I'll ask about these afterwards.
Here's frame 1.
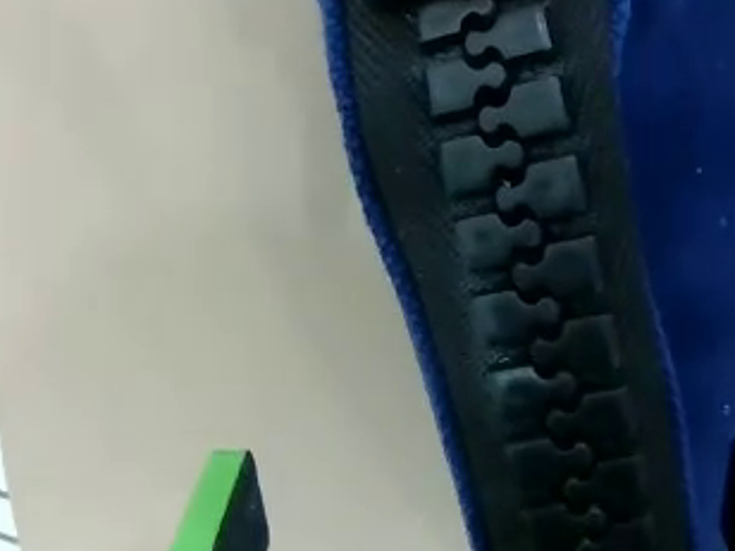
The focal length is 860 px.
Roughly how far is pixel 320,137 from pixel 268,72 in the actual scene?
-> 0.7 inches.
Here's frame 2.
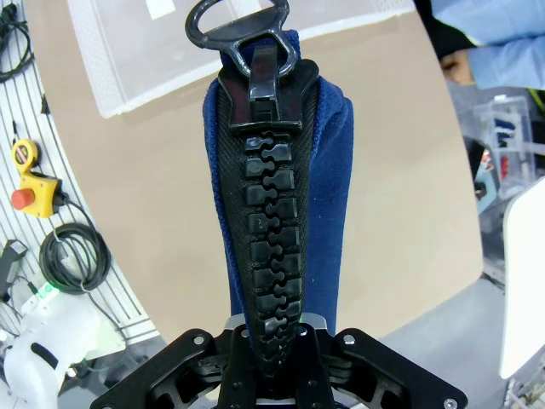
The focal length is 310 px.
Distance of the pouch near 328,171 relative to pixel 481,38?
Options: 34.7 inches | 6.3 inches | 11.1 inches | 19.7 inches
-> 19.7 inches
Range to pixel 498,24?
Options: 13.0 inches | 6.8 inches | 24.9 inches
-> 13.0 inches
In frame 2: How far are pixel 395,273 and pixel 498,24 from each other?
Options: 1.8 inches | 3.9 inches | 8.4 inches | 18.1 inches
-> 18.1 inches
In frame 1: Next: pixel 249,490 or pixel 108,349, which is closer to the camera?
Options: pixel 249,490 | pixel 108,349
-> pixel 249,490
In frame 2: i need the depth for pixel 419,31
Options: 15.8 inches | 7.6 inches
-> 15.8 inches
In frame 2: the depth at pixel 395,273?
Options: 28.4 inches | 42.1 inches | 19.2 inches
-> 19.2 inches
